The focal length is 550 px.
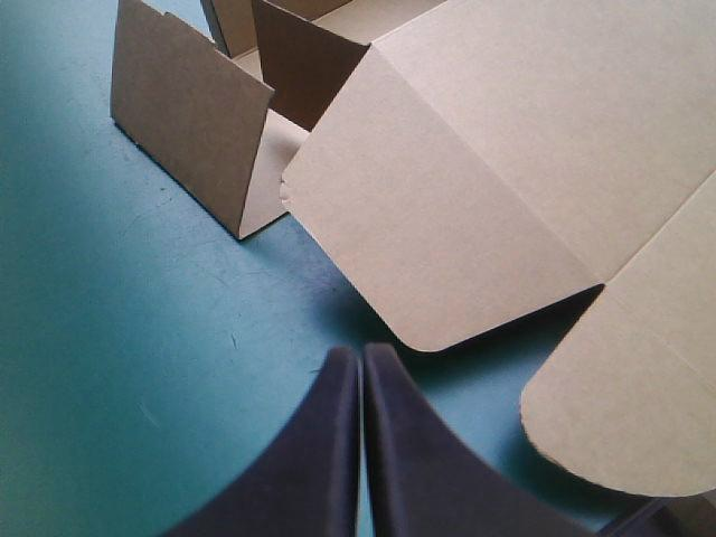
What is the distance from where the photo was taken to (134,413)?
0.284m

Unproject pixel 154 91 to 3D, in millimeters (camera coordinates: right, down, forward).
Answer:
(-138, -105, 388)

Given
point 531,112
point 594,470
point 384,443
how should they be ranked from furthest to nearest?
point 531,112
point 594,470
point 384,443

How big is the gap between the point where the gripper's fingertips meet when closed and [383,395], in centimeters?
2.7

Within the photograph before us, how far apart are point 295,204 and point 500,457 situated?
156 mm

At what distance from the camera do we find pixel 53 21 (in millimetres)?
554

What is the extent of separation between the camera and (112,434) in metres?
0.277

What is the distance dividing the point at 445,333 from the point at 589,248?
0.235 ft

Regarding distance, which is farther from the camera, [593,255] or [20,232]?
[20,232]

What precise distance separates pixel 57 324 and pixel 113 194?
0.106m

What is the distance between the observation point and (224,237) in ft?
1.171

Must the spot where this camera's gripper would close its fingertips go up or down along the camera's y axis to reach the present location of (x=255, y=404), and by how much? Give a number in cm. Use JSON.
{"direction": "down", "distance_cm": 5.2}

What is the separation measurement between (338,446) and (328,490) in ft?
0.038

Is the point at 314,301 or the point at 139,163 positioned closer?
the point at 314,301

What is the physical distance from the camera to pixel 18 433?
281mm

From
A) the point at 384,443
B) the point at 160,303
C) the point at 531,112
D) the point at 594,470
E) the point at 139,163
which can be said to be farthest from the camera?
the point at 139,163

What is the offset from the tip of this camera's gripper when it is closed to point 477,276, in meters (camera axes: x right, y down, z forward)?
(0.053, -0.016, 0.126)

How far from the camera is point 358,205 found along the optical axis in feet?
0.881

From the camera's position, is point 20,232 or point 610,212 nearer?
point 610,212

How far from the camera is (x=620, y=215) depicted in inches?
9.66

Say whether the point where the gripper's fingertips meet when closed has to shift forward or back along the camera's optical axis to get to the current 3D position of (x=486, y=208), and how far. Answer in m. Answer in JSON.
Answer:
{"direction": "forward", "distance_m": 0.131}

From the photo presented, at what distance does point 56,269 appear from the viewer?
1.144 feet

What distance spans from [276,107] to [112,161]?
12.8 cm

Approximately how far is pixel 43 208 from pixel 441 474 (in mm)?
390

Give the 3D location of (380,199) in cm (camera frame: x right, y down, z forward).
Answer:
(1.3, -2.0, 26.5)

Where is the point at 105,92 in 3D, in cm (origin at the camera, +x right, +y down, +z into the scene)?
(-20.9, -12.6, 47.1)

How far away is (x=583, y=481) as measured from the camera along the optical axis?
25.2cm
